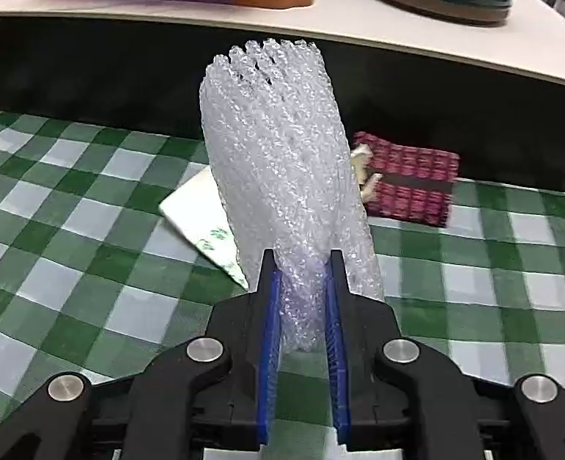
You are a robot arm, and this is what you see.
Which has more distance from the camera: point (173,273) or point (46,144)?
point (46,144)
Which has more distance from the camera: point (104,353) or point (55,8)?
point (55,8)
Which has more distance from the camera: point (103,22) or point (35,326)?
point (103,22)
Any idea how far point (55,8) is from point (104,353), in cm?
26.5 centimetres
